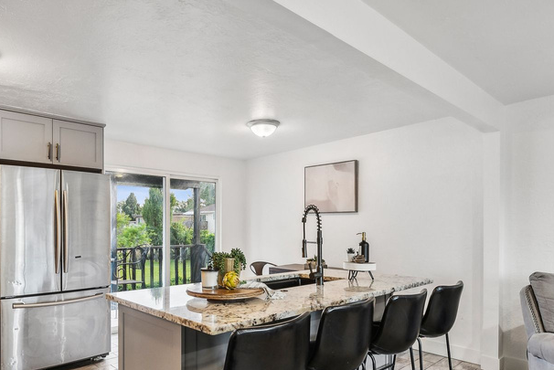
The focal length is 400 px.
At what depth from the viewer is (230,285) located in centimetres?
210

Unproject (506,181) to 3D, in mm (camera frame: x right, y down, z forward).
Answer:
(2075, -8, 3783)

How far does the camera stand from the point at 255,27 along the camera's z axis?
2.31m

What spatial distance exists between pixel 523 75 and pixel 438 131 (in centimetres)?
114

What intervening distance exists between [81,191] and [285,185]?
2820 millimetres

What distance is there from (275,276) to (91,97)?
213cm

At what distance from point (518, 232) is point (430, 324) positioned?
1.63 m

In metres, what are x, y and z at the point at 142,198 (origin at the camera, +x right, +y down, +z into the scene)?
(-1.79, 0.20, 5.12)

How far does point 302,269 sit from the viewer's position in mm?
4128

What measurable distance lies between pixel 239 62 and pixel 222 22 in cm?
51

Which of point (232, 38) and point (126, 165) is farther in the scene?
point (126, 165)

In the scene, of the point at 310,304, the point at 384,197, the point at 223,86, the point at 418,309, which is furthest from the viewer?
the point at 384,197

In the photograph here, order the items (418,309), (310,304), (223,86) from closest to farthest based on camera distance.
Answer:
(310,304) → (418,309) → (223,86)

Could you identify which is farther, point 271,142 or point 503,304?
point 271,142

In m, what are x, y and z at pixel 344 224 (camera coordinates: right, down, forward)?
(0.81, 0.51, 4.95)

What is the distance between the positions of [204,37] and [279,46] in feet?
1.49

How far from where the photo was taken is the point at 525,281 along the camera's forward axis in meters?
3.58

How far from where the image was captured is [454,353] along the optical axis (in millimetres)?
3899

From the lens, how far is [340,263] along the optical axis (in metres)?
4.85

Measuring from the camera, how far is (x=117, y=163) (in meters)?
4.85

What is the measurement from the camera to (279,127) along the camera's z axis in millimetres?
4424

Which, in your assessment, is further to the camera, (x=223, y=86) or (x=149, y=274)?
(x=149, y=274)

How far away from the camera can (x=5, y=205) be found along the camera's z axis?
3.28 metres
